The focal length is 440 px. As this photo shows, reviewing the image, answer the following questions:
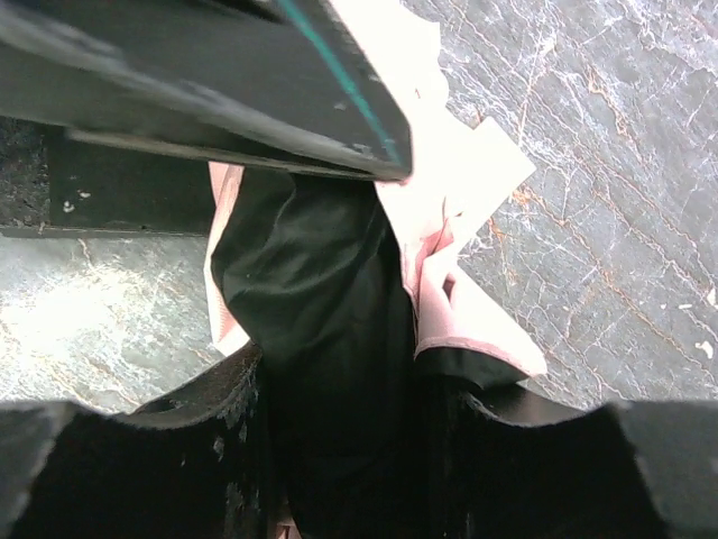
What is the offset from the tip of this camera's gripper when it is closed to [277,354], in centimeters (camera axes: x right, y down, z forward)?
(-1.6, 0.2, -4.8)

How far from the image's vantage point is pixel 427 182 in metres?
0.101

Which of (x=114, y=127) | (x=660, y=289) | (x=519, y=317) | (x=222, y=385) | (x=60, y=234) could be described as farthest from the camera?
(x=660, y=289)

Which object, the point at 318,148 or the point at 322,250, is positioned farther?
the point at 322,250

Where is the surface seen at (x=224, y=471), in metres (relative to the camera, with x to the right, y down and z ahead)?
(-0.019, 0.028, 0.061)

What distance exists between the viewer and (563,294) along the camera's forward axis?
190 mm

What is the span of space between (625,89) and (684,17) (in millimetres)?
59

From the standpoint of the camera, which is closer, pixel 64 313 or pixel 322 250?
pixel 322 250

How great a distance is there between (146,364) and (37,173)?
66 millimetres

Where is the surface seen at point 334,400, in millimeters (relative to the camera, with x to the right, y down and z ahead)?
(-5, 28, 96)

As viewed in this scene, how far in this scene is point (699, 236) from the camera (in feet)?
0.697

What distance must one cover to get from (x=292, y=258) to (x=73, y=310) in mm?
90

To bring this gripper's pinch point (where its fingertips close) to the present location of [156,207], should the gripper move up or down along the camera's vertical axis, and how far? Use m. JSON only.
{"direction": "up", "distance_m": 0.038}

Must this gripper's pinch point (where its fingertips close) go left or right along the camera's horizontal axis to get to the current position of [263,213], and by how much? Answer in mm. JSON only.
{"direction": "left", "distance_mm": 20}

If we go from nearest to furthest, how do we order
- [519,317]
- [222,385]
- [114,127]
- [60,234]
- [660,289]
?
[114,127]
[222,385]
[60,234]
[519,317]
[660,289]

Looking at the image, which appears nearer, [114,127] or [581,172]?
[114,127]

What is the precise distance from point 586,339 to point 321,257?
0.146m

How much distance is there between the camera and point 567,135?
0.651 feet

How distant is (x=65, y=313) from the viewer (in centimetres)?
14.2

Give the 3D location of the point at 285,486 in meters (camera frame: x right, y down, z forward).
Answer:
(-0.018, 0.053, 0.108)

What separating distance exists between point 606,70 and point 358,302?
193 millimetres

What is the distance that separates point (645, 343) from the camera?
19.8 centimetres

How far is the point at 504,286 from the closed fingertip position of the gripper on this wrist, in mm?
73

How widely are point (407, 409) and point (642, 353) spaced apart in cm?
15.4

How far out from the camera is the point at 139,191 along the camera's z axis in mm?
138

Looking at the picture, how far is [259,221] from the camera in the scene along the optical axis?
0.339ft

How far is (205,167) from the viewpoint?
14.9cm
